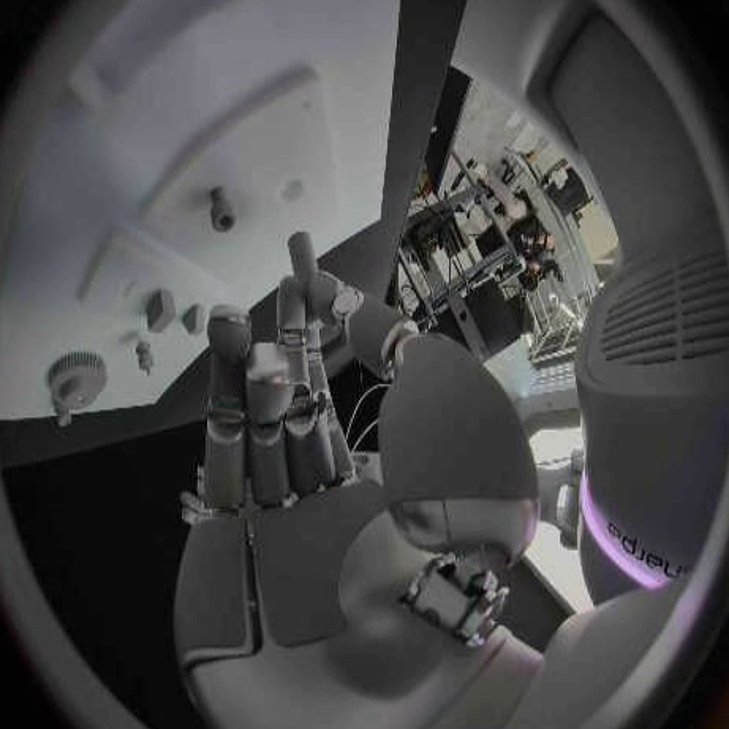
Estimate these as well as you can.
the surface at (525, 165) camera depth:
58.5 inches
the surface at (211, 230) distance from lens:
4.2 inches
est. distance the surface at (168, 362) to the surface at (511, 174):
110.2 inches
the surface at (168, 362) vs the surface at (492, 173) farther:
The surface at (492, 173)
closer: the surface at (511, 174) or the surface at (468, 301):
The surface at (468, 301)
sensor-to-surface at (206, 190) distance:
3.2 inches
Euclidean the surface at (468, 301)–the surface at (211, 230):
48.5 inches
